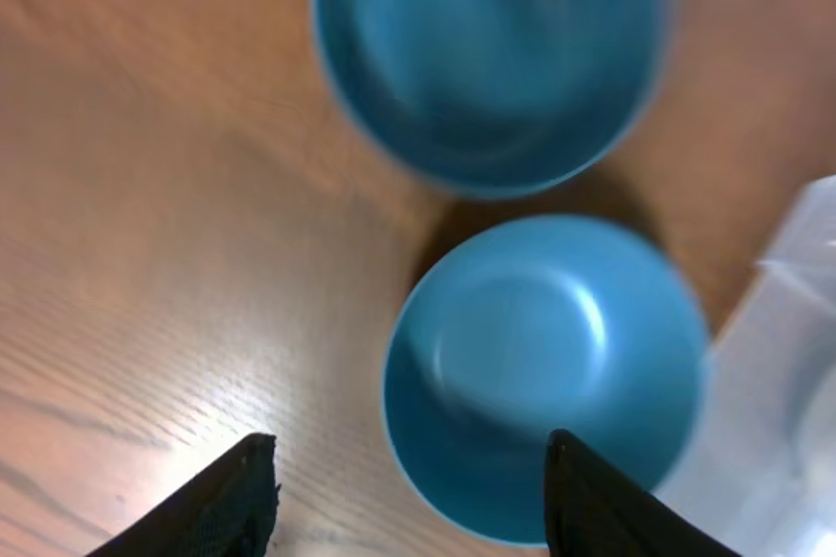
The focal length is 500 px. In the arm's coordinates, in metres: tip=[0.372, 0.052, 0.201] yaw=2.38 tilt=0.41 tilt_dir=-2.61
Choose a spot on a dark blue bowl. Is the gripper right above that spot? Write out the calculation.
Dark blue bowl: at (496, 87)
Going straight down, the gripper lands at: (356, 314)
Offset right in the image: about 0.081 m
Offset up in the image: about 0.134 m
Image right, in the arm's axes = (cos(yaw), sin(yaw)) = (cos(2.38), sin(2.38)) = (-0.724, 0.690)
Image up, in the arm's axes = (-sin(yaw), cos(yaw)) = (-0.690, -0.724)
Move = offset right * image right + offset up * image up = 0.081 * (-0.724, 0.690) + 0.134 * (-0.690, -0.724) = (-0.151, -0.041) m
Target = tip + move = (0.372, 0.052) + (-0.151, -0.041) = (0.221, 0.011) m
Length of the move = sqrt((-0.151)^2 + (-0.041)^2) = 0.156 m
Lined up (within 0.02 m)? 0.156 >= 0.02, so no
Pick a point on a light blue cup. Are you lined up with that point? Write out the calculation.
Light blue cup: at (551, 334)
Going straight down, the gripper lands at: (356, 314)
Offset right in the image: about 0.121 m
Offset up in the image: about -0.013 m
Image right, in the arm's axes = (cos(yaw), sin(yaw)) = (cos(2.38), sin(2.38)) = (-0.724, 0.690)
Image up, in the arm's axes = (-sin(yaw), cos(yaw)) = (-0.690, -0.724)
Move = offset right * image right + offset up * image up = 0.121 * (-0.724, 0.690) + (-0.013) * (-0.690, -0.724) = (-0.079, 0.093) m
Target = tip + move = (0.372, 0.052) + (-0.079, 0.093) = (0.293, 0.145) m
Length of the move = sqrt((-0.079)^2 + 0.093^2) = 0.122 m
Lined up (within 0.02 m)? 0.122 >= 0.02, so no
